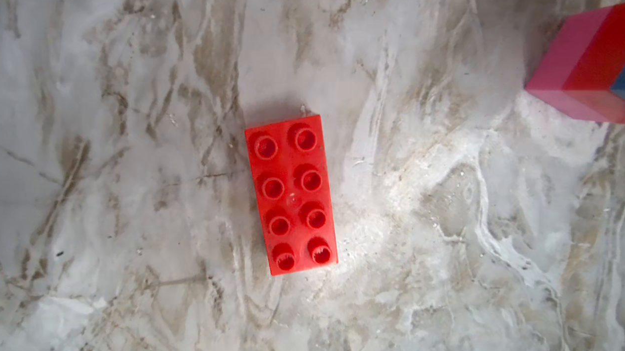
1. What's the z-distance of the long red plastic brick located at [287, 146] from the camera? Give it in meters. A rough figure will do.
about 0.14 meters
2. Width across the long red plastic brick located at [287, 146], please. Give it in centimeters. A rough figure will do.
about 3 centimeters
